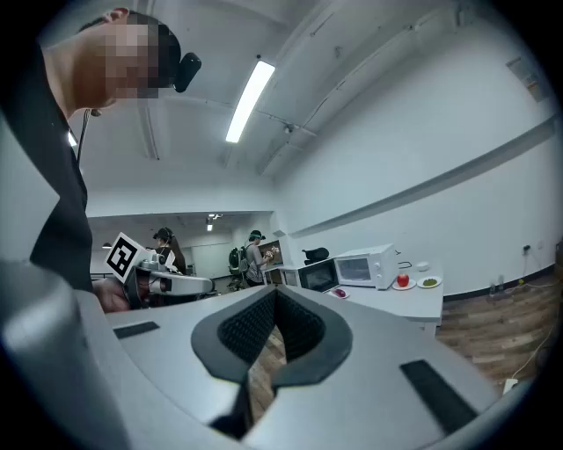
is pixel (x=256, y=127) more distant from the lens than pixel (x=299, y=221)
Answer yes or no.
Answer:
No
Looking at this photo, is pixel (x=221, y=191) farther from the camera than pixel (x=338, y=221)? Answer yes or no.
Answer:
Yes
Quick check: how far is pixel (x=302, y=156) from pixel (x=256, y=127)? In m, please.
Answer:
1.10 m
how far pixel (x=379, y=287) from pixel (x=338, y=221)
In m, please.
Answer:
1.62 m
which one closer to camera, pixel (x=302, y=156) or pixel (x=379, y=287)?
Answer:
Pixel (x=379, y=287)
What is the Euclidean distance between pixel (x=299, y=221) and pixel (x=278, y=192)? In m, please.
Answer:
1.07 m
